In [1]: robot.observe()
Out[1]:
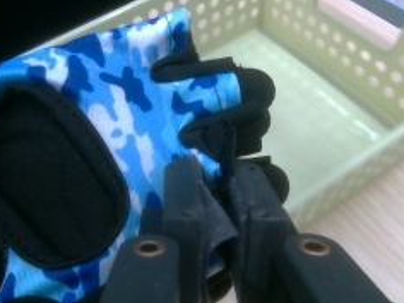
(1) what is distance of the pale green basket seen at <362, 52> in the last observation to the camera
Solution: Approx. 313 millimetres.
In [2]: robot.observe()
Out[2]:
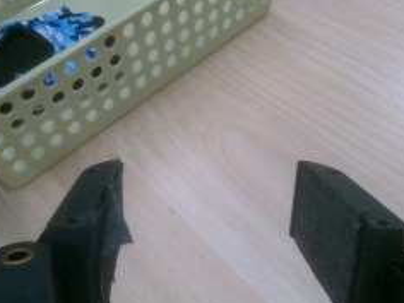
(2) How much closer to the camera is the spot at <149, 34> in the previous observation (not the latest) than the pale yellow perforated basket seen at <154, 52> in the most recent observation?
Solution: 171 millimetres.
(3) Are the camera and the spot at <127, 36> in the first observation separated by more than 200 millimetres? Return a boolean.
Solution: False
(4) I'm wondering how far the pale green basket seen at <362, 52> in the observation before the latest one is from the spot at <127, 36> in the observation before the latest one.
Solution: Approx. 268 millimetres.
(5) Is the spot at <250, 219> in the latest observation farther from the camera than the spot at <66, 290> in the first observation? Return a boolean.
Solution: True
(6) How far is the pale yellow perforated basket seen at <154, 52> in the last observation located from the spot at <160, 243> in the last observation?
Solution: Approx. 135 millimetres.
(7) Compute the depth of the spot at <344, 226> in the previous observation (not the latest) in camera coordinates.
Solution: Approx. 265 millimetres.
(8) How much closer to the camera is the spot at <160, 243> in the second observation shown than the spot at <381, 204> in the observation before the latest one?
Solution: 45 millimetres.
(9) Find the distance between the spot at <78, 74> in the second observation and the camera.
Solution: Approx. 230 millimetres.
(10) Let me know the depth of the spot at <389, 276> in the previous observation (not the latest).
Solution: Approx. 244 millimetres.
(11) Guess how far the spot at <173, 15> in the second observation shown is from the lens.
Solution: Approx. 258 millimetres.
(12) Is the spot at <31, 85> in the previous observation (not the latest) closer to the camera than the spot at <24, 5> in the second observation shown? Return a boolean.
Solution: True
